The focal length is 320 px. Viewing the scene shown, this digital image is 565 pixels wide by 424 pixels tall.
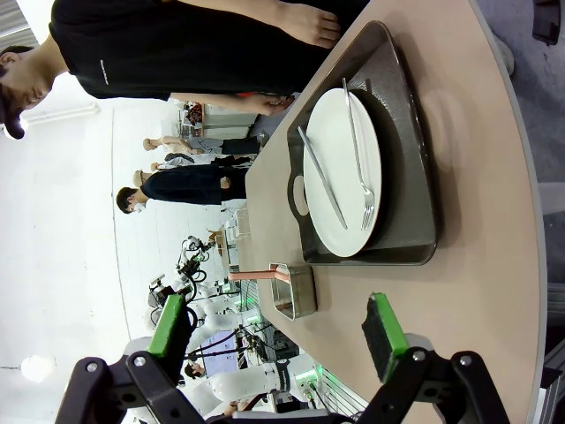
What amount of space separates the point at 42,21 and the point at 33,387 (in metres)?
5.17

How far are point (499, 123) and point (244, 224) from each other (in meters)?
2.21

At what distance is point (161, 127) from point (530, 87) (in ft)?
14.77

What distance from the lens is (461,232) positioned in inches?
11.24

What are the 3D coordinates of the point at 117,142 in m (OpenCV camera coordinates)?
(-2.396, -1.103, 4.108)

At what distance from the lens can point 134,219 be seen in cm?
420.4

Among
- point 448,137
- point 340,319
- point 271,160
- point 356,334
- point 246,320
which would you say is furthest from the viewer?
point 246,320

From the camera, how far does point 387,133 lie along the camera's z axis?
0.39m

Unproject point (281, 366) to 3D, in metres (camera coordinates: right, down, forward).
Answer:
(-0.009, 0.545, 1.099)

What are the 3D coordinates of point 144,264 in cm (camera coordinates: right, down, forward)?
(-199.3, 65.3, 425.3)

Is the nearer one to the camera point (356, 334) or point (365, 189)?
point (365, 189)

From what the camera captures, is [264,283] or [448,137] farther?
[264,283]

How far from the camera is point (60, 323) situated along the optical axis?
3.75 meters

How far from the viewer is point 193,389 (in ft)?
3.38

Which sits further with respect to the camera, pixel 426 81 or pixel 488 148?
pixel 426 81

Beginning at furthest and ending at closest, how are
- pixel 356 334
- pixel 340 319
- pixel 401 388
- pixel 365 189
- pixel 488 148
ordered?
pixel 340 319 → pixel 356 334 → pixel 365 189 → pixel 488 148 → pixel 401 388

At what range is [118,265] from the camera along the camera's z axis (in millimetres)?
4117

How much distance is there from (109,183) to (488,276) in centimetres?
469.5

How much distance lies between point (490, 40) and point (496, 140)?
9.5 cm

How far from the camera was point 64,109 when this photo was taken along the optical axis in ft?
12.34

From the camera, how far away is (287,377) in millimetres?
1078

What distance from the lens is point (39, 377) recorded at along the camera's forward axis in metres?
3.51

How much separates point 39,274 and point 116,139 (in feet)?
7.63
